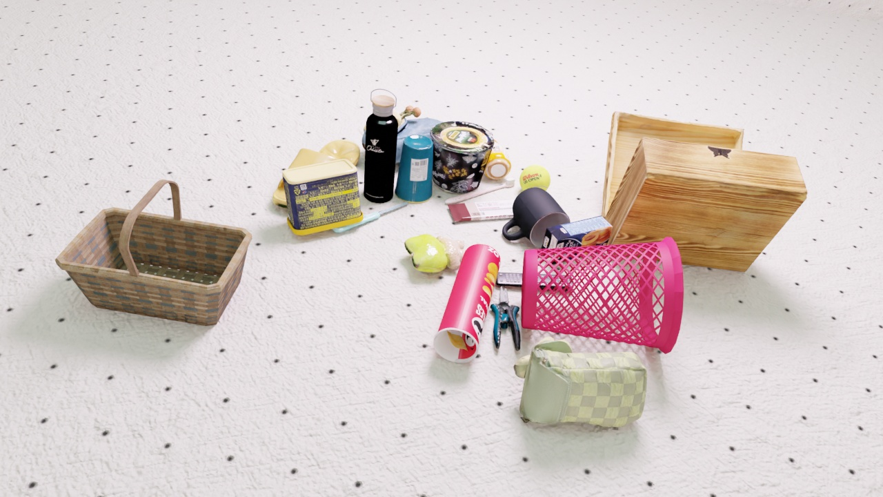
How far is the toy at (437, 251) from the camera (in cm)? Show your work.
Opposite edges: (405, 248), (464, 248)
Actual span parallel to the image plane ≈ 10.6 cm
Apparent span = 464 − 405 = 59 px
Focal length ≈ 630 px
Distance = focal length × actual span ÷ apparent span = 630 × 10.6 ÷ 59 = 113.2 cm
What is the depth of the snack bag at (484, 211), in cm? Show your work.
Opposite edges: (449, 213), (512, 208)
Actual span parallel to the image plane ≈ 12.8 cm
Apparent span = √((512 − 449)² + (213 − 208)²) = 63 px
Distance = focal length × actual span ÷ apparent span = 630 × 12.8 ÷ 63 = 128.0 cm
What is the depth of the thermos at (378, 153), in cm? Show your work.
Opposite edges: (384, 89), (375, 202)
Actual span parallel to the image plane ≈ 21.9 cm
Apparent span = √((384 − 375)² + (202 − 89)²) = 113 px
Distance = focal length × actual span ÷ apparent span = 630 × 21.9 ÷ 113 = 122.1 cm
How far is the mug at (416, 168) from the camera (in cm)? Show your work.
Opposite edges: (415, 135), (413, 202)
Actual span parallel to the image plane ≈ 13.6 cm
Apparent span = √((415 − 413)² + (202 − 135)²) = 67 px
Distance = focal length × actual span ÷ apparent span = 630 × 13.6 ÷ 67 = 127.9 cm
